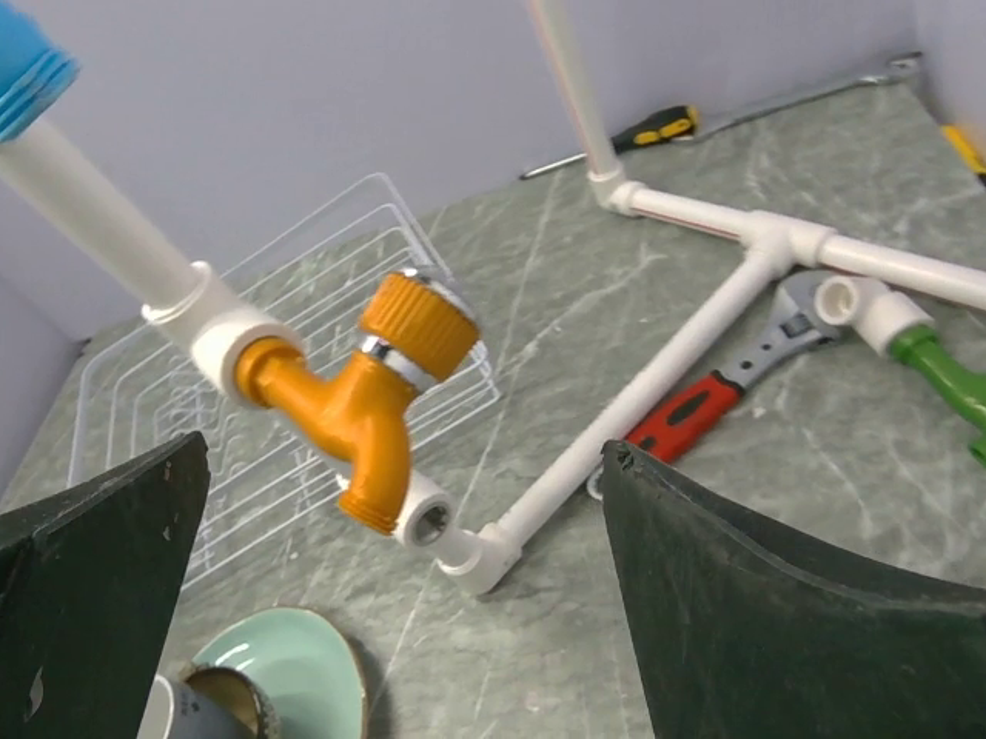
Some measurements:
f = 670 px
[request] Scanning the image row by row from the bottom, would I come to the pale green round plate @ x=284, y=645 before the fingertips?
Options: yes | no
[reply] yes
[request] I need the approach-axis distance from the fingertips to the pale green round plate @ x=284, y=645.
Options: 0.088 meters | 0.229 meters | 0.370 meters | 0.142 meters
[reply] 0.088 meters
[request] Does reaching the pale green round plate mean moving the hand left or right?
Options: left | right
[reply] left
